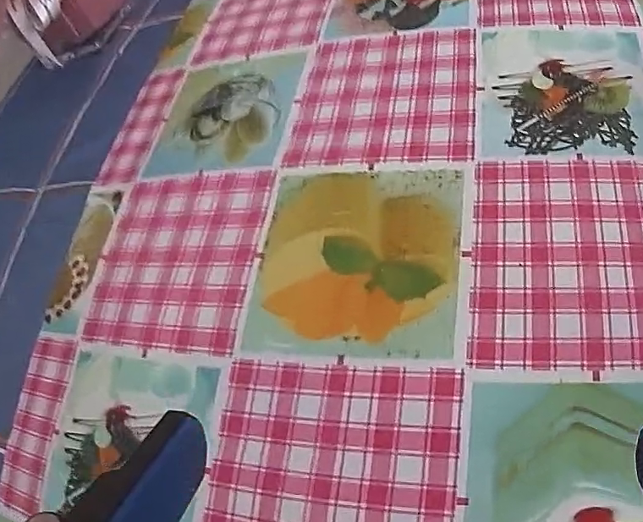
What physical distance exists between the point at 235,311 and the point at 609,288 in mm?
199

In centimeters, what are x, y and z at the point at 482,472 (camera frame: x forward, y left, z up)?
(20.5, -6.7, -9.3)

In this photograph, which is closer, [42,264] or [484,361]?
[484,361]

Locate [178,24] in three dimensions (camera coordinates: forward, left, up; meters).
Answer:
(0.478, 0.153, 0.237)

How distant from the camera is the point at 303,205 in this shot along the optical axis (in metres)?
0.310

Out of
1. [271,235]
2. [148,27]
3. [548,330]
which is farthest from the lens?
[148,27]

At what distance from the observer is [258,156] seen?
344mm

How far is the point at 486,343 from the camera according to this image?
0.235 m

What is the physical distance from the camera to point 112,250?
0.348 m

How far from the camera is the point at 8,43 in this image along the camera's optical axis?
0.576 m

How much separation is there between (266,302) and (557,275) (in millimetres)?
154

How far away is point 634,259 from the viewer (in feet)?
0.746

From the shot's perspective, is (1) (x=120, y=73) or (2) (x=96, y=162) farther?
(1) (x=120, y=73)

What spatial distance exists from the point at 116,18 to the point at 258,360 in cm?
48.1

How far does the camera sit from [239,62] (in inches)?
15.99

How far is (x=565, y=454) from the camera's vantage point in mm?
196

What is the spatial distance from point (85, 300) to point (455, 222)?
0.250 meters

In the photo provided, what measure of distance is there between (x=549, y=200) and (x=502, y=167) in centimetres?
3.5

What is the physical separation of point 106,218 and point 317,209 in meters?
0.172

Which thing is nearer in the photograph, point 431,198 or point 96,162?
point 431,198

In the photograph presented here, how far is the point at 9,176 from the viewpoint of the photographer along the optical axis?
45.9 cm

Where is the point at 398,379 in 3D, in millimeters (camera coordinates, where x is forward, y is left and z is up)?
(240, -35, -56)

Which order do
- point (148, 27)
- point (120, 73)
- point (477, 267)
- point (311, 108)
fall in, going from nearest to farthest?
point (477, 267) < point (311, 108) < point (120, 73) < point (148, 27)
